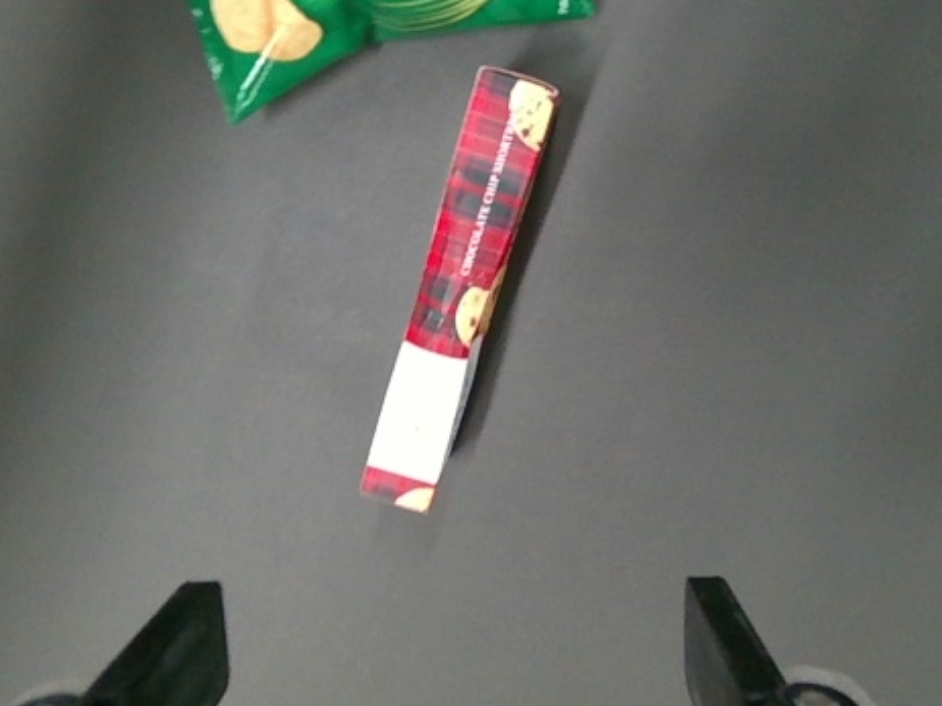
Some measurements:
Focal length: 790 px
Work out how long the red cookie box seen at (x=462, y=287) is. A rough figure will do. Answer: Approximately 24cm.
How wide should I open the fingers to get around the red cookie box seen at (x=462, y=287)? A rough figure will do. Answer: About 4cm.
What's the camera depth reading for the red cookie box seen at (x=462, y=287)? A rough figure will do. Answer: It's about 40cm away.
